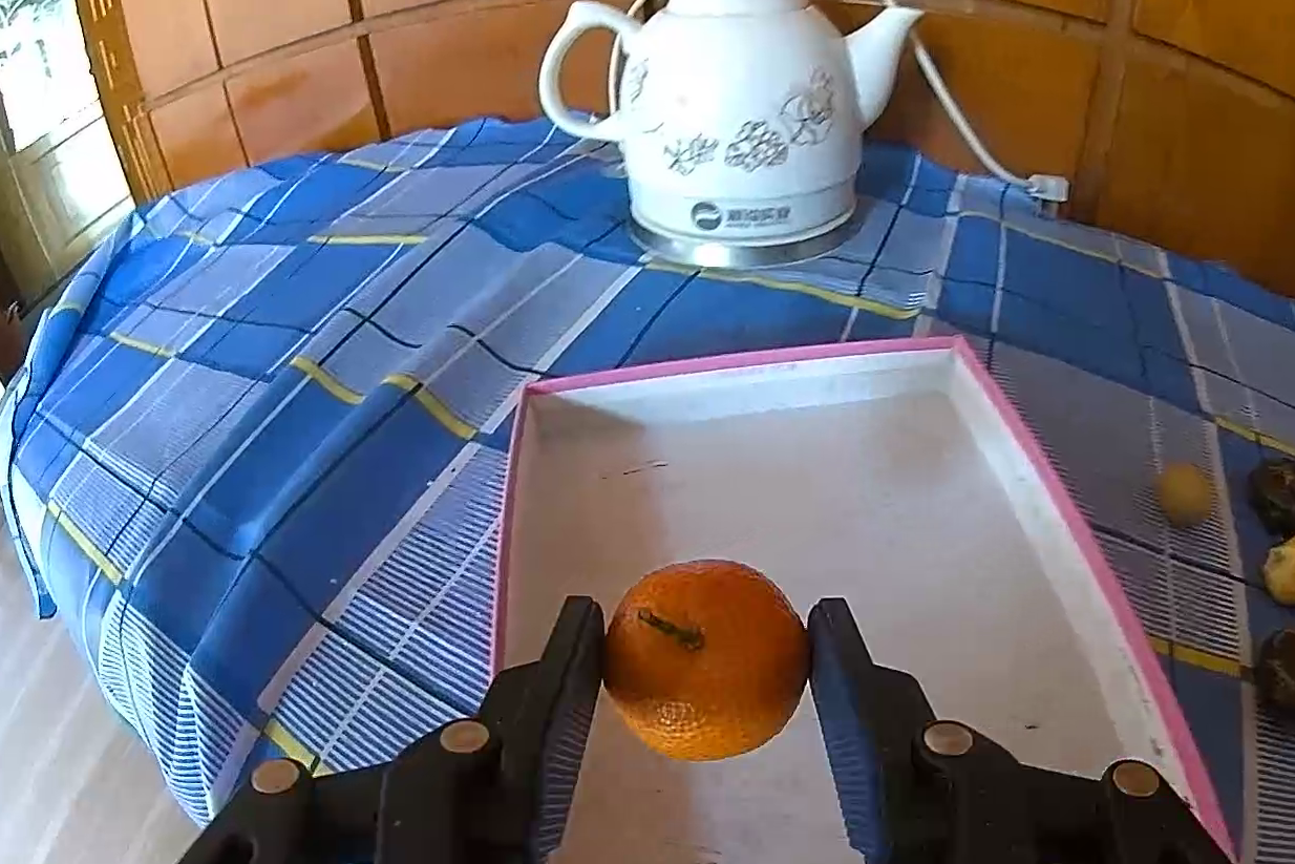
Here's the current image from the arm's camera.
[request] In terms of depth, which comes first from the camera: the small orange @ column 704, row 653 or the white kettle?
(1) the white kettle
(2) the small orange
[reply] 2
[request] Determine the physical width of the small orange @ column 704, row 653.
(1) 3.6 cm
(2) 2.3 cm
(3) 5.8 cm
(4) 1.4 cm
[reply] 1
